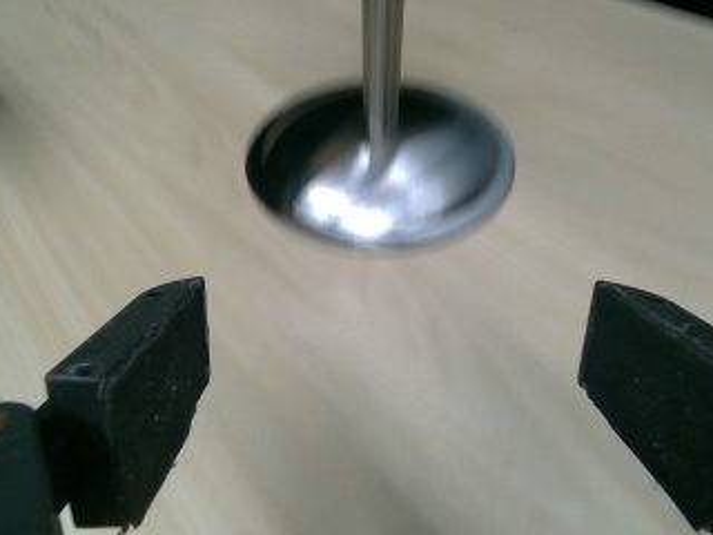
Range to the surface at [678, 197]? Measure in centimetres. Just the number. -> 25.0
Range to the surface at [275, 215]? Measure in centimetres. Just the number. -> 24.3
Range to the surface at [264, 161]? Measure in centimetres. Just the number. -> 26.7
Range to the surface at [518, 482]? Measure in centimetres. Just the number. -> 16.4
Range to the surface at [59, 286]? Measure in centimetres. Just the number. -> 21.9
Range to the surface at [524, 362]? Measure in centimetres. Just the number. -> 19.2
